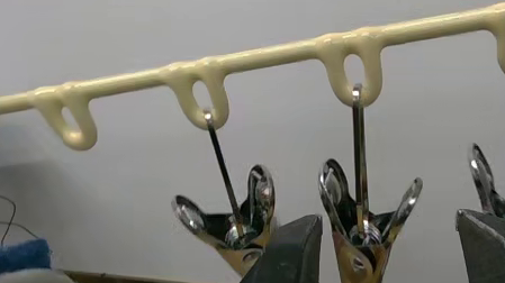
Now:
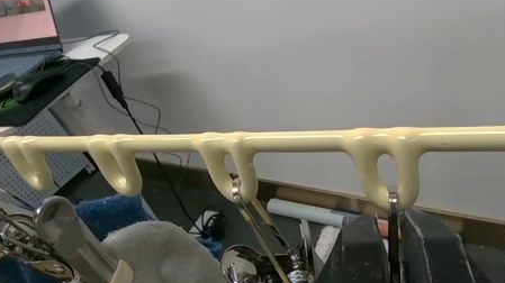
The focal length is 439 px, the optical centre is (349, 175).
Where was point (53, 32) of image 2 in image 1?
out of view
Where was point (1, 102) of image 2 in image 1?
out of view
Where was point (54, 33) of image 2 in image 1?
out of view
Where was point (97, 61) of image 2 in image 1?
out of view
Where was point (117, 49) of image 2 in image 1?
out of view
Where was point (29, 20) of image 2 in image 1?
out of view
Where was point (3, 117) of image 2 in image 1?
out of view
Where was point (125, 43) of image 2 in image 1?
out of view
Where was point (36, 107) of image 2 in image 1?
out of view
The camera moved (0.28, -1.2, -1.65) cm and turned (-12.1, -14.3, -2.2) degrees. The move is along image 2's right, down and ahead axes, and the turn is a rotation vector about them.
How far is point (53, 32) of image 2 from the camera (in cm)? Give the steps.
Match in image 1: out of view, so can't triangulate
Depth by eye: about 99.1 cm
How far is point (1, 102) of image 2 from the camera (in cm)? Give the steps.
Match in image 1: out of view, so can't triangulate
Depth by eye: about 88.0 cm
